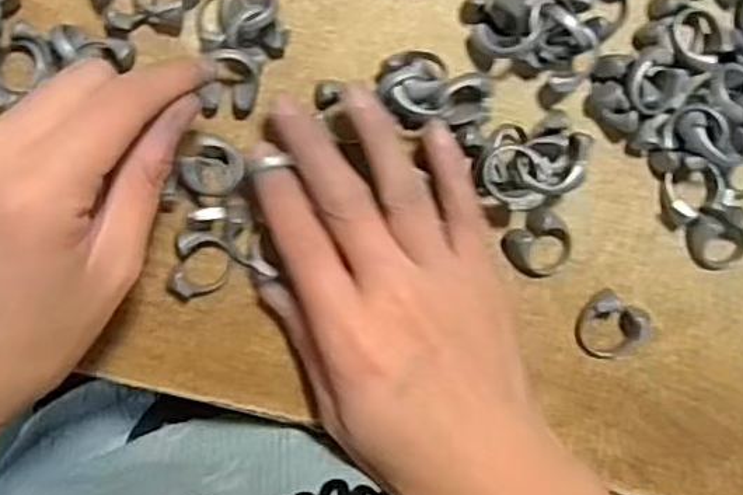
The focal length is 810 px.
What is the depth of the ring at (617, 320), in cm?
31.4
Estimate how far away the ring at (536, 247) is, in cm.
30.9
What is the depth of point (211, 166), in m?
0.29
